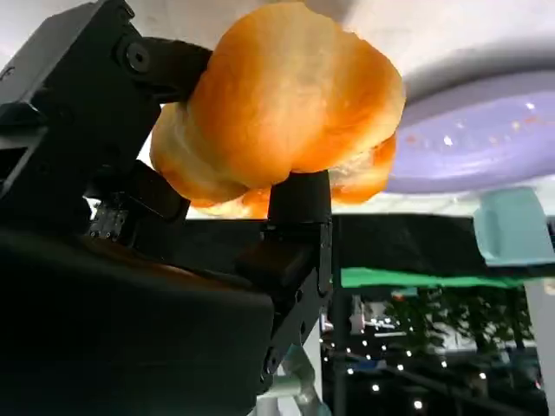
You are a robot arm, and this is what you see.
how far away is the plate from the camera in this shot roughly 27.3 cm
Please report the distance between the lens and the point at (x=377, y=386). roughly 437.6 cm
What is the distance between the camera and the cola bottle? not visible
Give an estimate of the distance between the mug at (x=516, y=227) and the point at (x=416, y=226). roughly 53.5 cm
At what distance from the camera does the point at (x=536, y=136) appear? roughly 26.3 cm
